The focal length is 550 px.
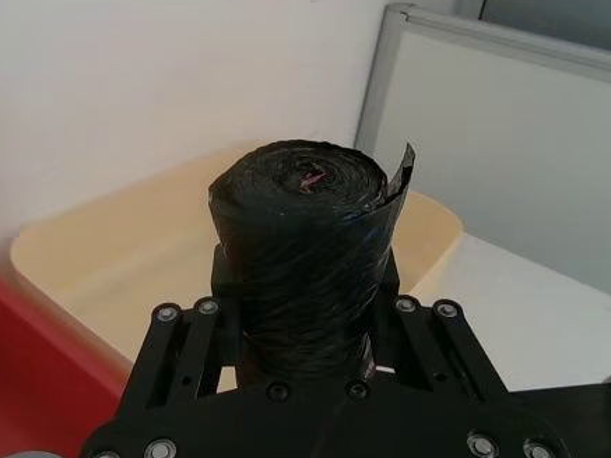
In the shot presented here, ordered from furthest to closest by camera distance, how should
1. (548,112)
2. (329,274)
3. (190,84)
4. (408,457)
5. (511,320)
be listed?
(548,112), (511,320), (190,84), (329,274), (408,457)

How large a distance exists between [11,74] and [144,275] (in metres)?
0.234

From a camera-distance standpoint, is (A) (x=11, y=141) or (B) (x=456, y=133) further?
(B) (x=456, y=133)

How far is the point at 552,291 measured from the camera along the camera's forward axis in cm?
71.1

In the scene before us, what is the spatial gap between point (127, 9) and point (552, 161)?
0.567 metres

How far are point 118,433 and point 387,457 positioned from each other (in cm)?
5.7

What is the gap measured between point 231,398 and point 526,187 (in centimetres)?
72.0

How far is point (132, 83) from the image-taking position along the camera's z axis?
45.5 cm

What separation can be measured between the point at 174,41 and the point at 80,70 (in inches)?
4.11

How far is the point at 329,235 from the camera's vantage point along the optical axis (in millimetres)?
149

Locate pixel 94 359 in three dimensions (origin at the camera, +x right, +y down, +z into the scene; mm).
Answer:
(-129, 80, 332)

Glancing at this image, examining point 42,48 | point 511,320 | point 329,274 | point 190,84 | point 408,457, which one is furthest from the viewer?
point 511,320

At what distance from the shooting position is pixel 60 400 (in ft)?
1.153

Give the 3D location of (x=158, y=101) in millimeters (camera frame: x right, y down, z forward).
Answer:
(-133, -116, 491)

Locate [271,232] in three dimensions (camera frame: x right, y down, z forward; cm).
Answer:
(-0.9, 0.1, 14.9)

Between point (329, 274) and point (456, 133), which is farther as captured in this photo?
point (456, 133)

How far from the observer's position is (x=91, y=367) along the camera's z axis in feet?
1.079

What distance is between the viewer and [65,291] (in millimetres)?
449

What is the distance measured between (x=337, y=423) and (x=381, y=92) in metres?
0.767

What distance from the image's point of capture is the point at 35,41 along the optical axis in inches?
14.25

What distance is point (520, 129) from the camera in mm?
742

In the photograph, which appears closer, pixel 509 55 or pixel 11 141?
pixel 11 141

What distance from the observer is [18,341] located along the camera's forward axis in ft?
1.204
